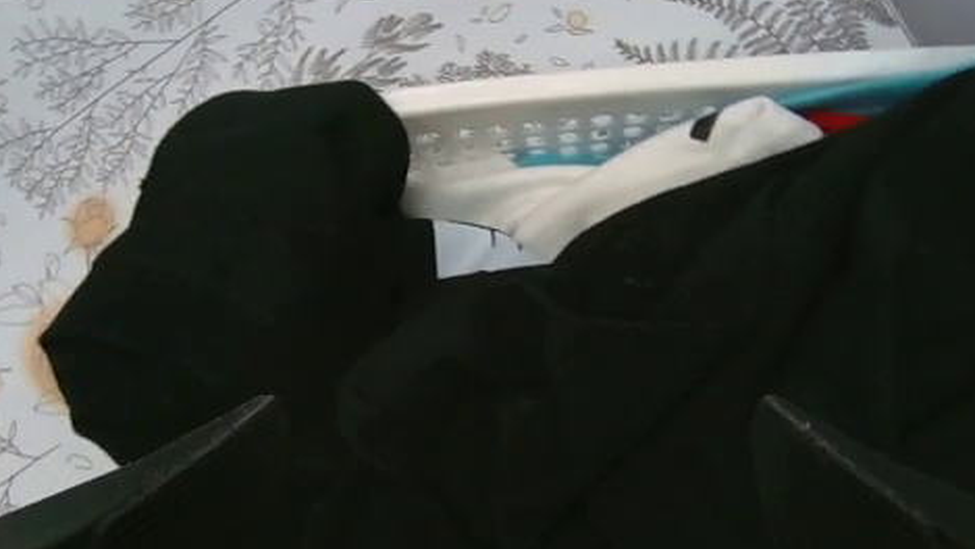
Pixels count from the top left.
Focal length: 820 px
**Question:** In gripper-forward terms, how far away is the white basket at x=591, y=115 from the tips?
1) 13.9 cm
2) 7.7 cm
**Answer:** 1

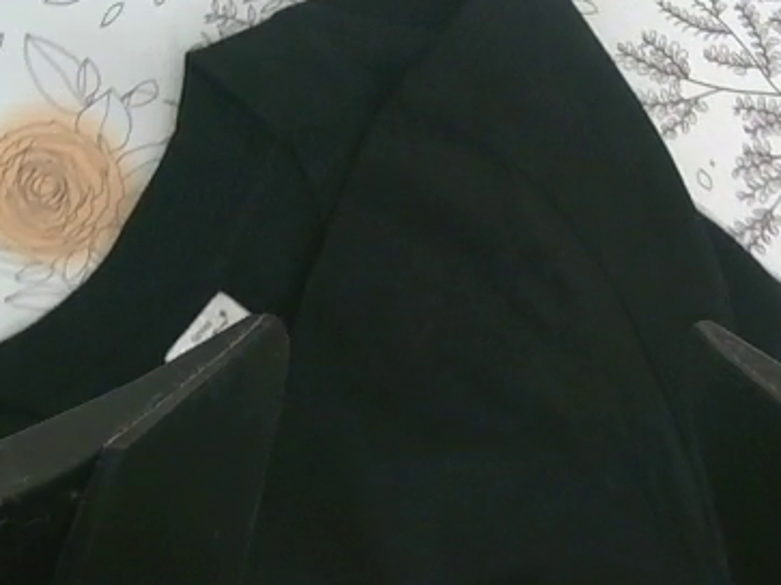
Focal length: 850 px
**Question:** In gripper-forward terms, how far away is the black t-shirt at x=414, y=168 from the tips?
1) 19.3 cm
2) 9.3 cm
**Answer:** 2

